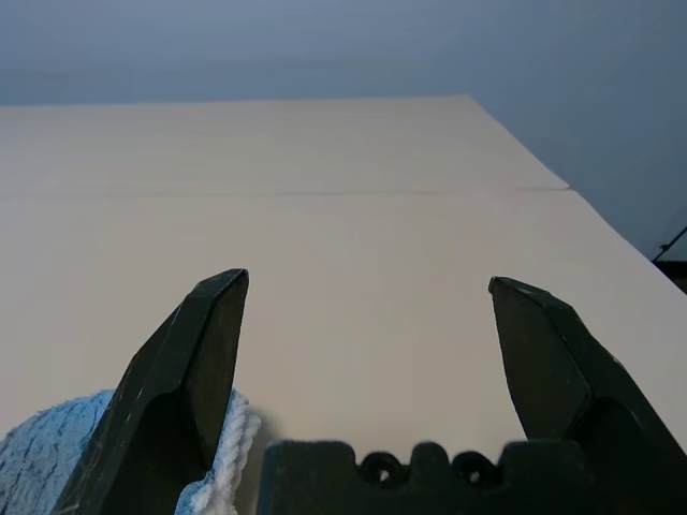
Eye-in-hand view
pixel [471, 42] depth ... 71.2 centimetres
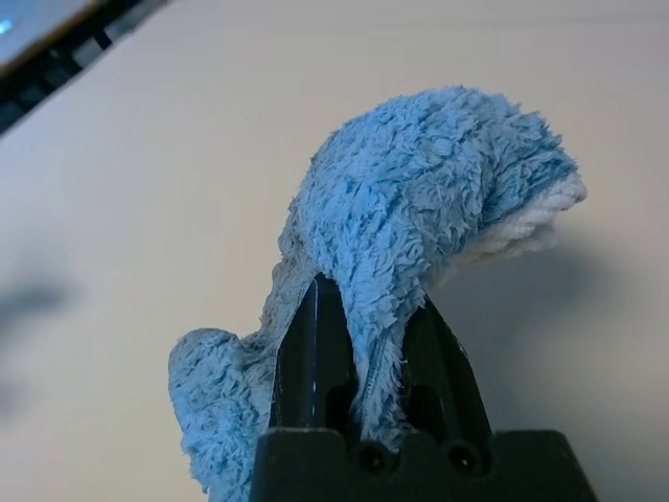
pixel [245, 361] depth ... 11.2 centimetres
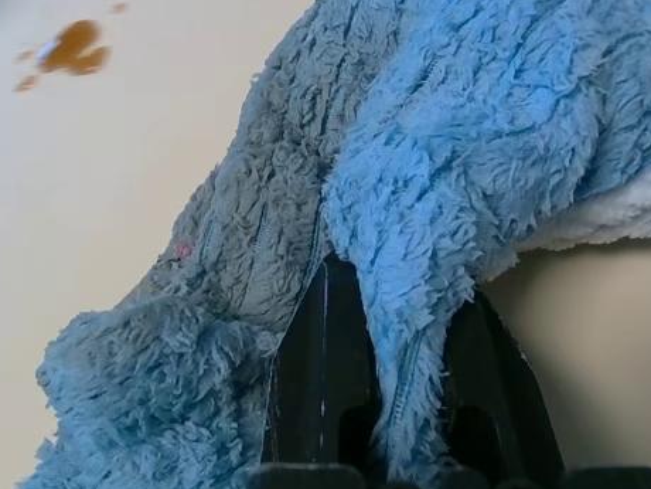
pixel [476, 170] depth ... 9.0 centimetres
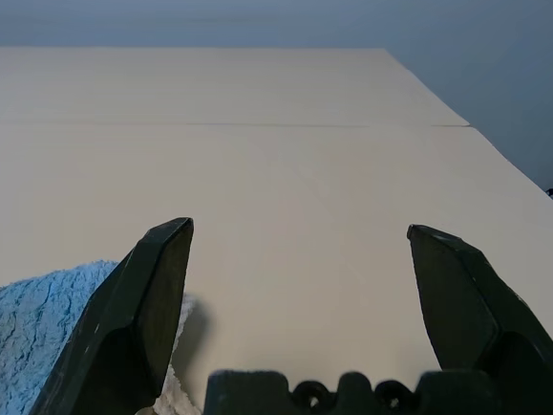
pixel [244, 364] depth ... 19.2 centimetres
